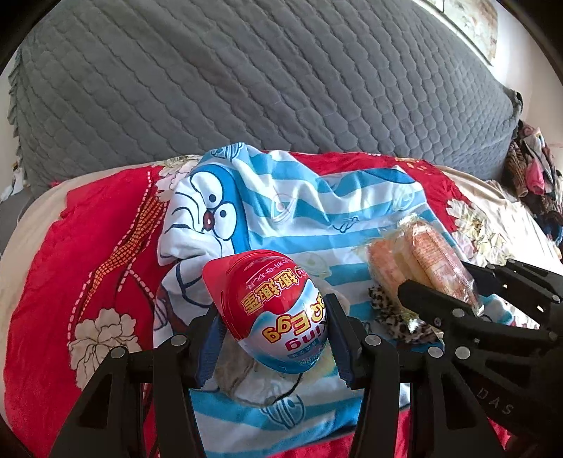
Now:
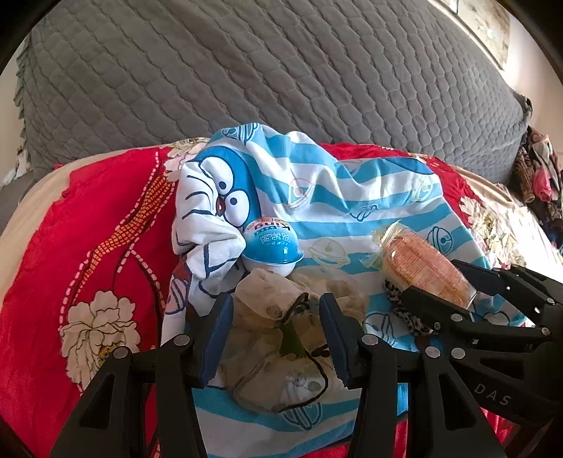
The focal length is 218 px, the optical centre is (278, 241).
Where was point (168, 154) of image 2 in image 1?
[159, 173]
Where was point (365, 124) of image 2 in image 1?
[351, 131]
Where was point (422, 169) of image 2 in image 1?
[402, 178]
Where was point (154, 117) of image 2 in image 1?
[145, 135]
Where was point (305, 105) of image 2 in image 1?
[291, 117]
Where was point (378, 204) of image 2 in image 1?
[358, 215]
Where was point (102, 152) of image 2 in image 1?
[97, 170]
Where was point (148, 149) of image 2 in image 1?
[141, 168]
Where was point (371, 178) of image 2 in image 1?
[350, 191]
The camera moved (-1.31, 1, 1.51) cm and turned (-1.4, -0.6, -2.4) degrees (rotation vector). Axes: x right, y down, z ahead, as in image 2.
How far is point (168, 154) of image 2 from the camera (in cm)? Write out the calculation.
Same point in image 1: (159, 173)
Lens distortion: too large to triangulate
Depth ≈ 28.6 cm
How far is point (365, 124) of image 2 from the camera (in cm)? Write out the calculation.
Same point in image 1: (351, 131)
Lens distortion: too large to triangulate
Depth ≈ 42.5 cm
